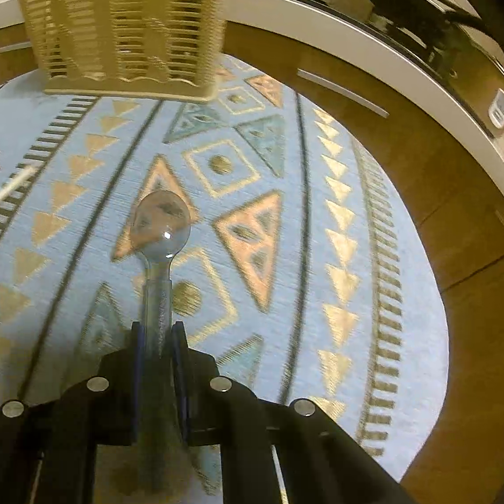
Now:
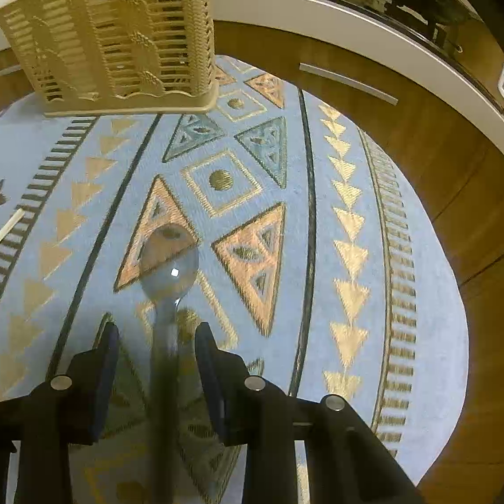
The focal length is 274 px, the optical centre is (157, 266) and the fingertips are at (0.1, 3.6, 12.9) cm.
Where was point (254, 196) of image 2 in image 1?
[252, 182]
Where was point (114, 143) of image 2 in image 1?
[116, 122]
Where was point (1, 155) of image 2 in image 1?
out of view
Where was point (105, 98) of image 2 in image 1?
[109, 80]
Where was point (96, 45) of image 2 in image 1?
[110, 26]
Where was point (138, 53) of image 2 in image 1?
[150, 39]
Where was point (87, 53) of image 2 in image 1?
[99, 33]
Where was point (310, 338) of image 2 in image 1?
[305, 318]
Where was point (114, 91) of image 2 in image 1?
[120, 73]
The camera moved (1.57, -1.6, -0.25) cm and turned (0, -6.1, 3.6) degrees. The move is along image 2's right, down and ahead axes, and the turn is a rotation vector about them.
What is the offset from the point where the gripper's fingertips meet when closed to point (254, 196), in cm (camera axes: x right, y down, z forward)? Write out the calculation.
Same point in image 1: (252, 182)
Lens distortion: small
Corrected for the turn = (252, 182) rotated by (0, 6.1, -3.6) degrees = (280, 171)
Shift in x = 280 - 254 = 26 px
Pixels from centre = 280 - 157 = 123 px
Depth = (focal length * move right - pixels from centre * move ahead) / shift = (274 * 1.57 - 123 * (-0.25)) / 26 = (430.18 - (-30.75)) / 26 = 460.93 / 26 = 17.7 cm
Right of the camera: about 6.7 cm
Down from the camera: about -4.8 cm
Offset = (right, down, depth) - fingertips = (6.7, -4.8, 17.7) - (0.1, 3.6, 12.9) = (6.6, -8.4, 4.8) cm
Is that point where the fingertips would close? no
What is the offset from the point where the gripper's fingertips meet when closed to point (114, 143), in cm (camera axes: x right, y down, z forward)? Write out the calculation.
Same point in image 1: (116, 122)
Lens distortion: too large to triangulate
Depth by eye: about 21.2 cm
Right of the camera: about -3.6 cm
Down from the camera: about -10.4 cm
Offset = (right, down, depth) - fingertips = (-3.6, -10.4, 21.2) - (0.1, 3.6, 12.9) = (-3.7, -14.0, 8.3) cm
Is that point where the fingertips would close? no
